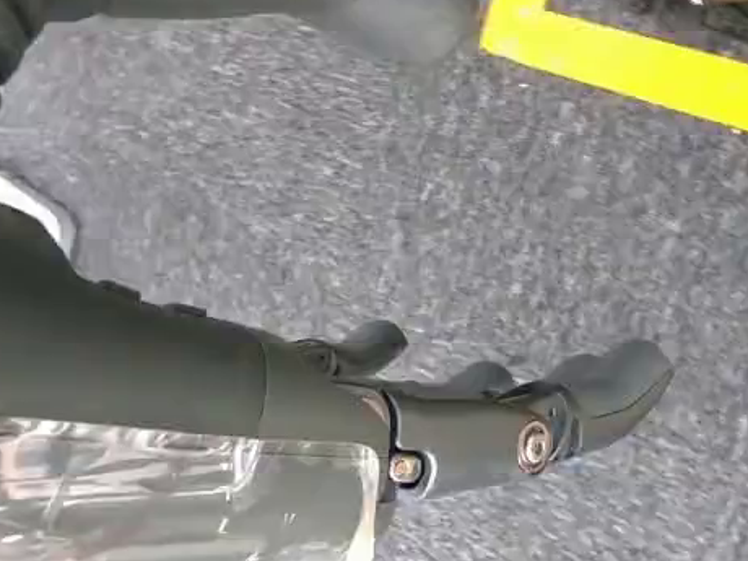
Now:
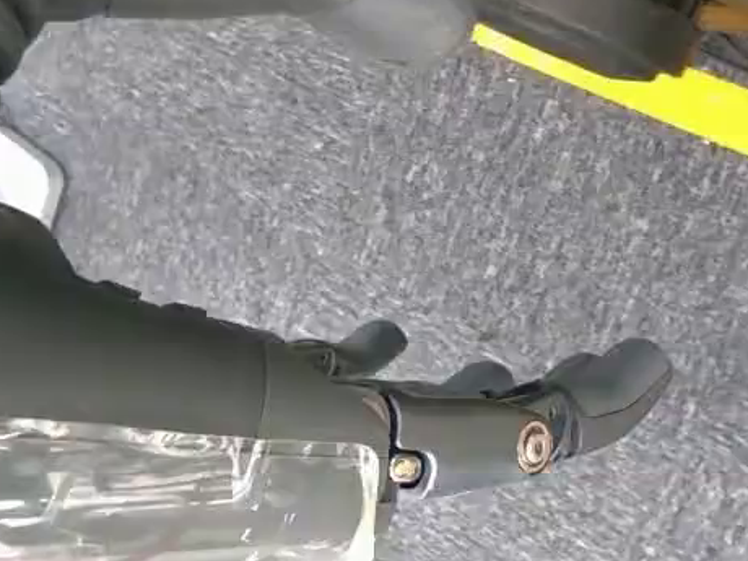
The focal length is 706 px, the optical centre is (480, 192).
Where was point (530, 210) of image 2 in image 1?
[553, 220]
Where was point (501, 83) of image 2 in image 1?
[513, 90]
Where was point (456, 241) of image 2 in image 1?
[477, 260]
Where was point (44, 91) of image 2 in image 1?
[54, 141]
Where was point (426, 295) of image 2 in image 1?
[449, 320]
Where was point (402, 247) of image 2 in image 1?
[421, 271]
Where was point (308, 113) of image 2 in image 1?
[316, 138]
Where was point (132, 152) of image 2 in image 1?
[142, 194]
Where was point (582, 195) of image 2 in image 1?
[607, 200]
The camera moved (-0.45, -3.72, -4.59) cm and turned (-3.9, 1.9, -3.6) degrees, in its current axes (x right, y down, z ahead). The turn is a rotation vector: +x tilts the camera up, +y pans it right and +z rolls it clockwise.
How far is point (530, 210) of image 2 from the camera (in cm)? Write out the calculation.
Match in image 1: (553, 220)
Lens distortion: small
With the camera's turn undone = (553, 220) rotated by (3.9, -1.9, 3.6) degrees = (529, 176)
Shift in y = 176 − 210 = -34 px
Pixels from centre = 176 − 192 = -16 px
Depth = (focal length × move down − pixels from centre × move ahead) ÷ shift = (706 × (-3.72) − (-16) × (-4.59)) ÷ (-34) = (-2626.32 − 73.44) ÷ (-34) = -2699.76 ÷ (-34) = 79.4 cm
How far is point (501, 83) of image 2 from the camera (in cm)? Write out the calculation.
Match in image 1: (513, 90)
Lens distortion: small
With the camera's turn undone = (513, 90) rotated by (3.9, -1.9, 3.6) degrees = (498, 42)
Shift in y = 42 − 83 = -41 px
Pixels from centre = 42 − 192 = -150 px
Depth = (focal length × move down − pixels from centre × move ahead) ÷ shift = (706 × (-3.72) − (-150) × (-4.59)) ÷ (-41) = (-2626.32 − 688.5) ÷ (-41) = -3314.82 ÷ (-41) = 80.8 cm
